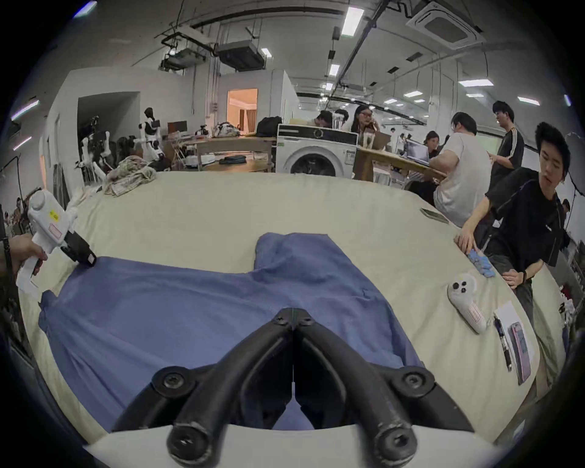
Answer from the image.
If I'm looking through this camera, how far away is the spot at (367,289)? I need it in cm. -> 25.3
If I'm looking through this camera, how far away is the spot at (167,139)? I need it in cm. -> 328.1
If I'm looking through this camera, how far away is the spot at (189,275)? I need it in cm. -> 25.1
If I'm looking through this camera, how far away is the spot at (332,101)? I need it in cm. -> 603.6
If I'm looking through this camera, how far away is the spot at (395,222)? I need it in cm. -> 48.9
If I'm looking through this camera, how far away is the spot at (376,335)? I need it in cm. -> 18.9
